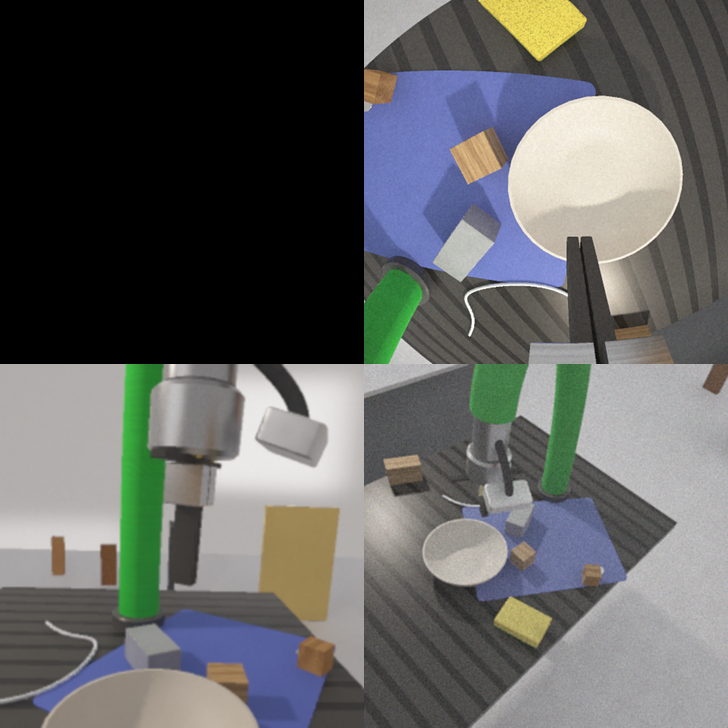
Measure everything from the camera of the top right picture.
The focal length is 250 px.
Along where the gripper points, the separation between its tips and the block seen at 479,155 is 11.8cm.
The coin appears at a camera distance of 22.9cm.
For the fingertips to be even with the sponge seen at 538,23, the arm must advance 12.6cm.
